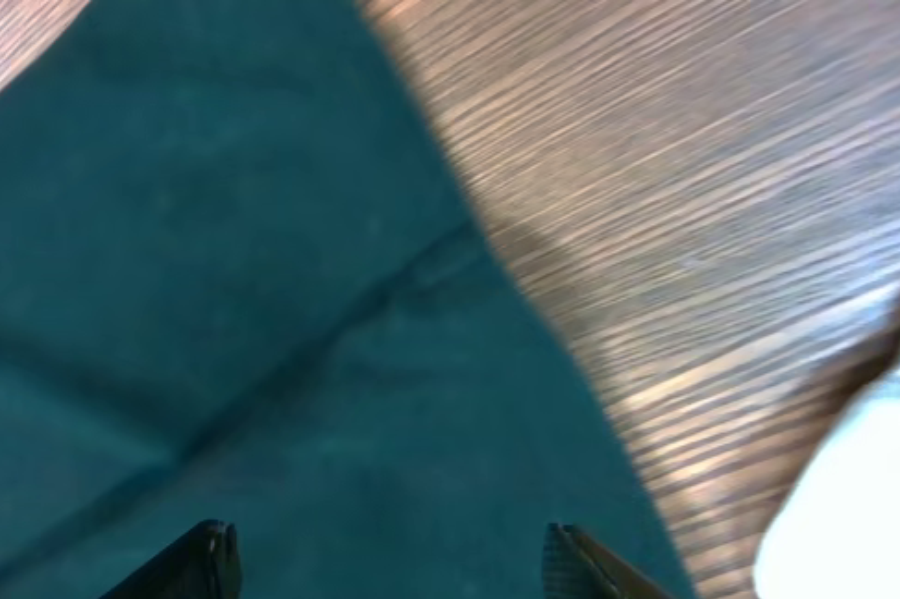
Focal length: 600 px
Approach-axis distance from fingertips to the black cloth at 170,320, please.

Roughly 10.6 cm ahead of the tips.

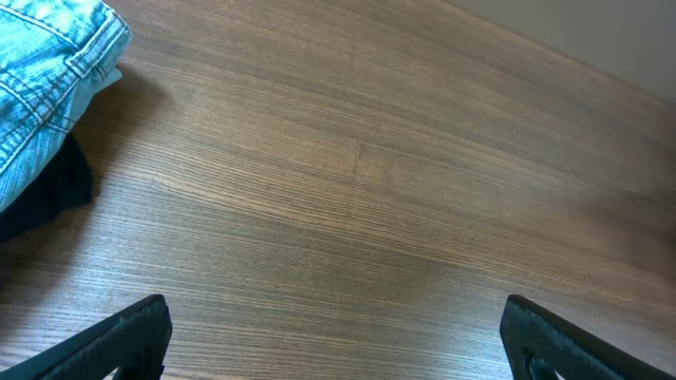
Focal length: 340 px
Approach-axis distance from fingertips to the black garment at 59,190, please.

Roughly 13.0 cm ahead of the tips.

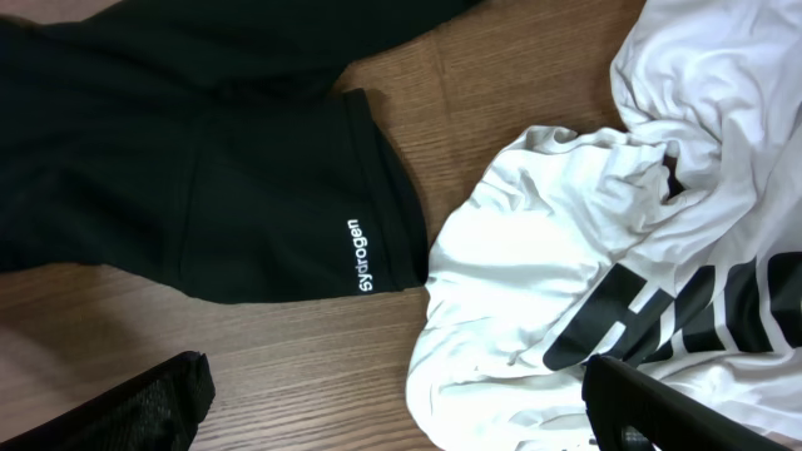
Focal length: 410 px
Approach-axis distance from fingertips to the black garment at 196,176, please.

Roughly 21.1 cm ahead of the tips.

